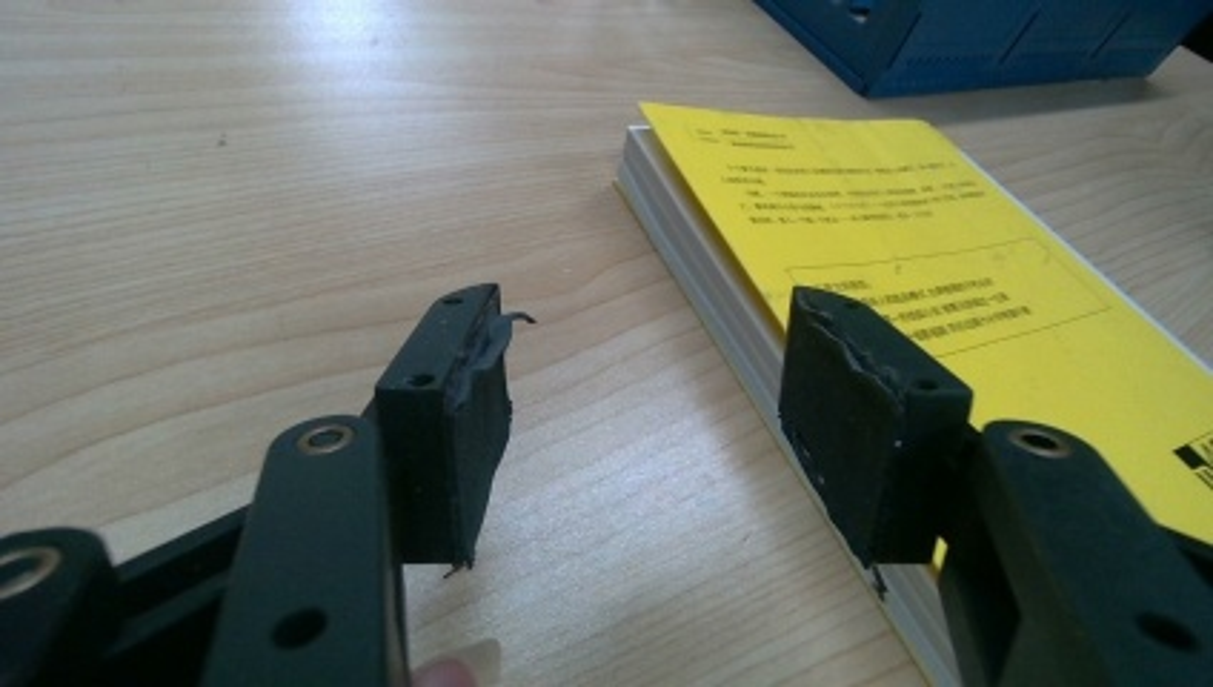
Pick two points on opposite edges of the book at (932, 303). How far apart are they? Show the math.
Actual size ≈ 17.1 cm
Edge pixels: (655, 246), (1193, 358)
Size in pixels = √((1193 − 655)² + (358 − 246)²) = 550 px
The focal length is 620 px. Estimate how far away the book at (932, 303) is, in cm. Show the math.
Depth = focal length × actual size / size in pixels = 620 × 17.1 / 550 = 19.3 cm
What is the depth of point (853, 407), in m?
0.086
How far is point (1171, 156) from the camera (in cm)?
32.1
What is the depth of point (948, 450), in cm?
7.7
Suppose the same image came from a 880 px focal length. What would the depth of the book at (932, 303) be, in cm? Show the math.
Depth = focal length × actual size / size in pixels = 880 × 17.1 / 550 = 27.4 cm
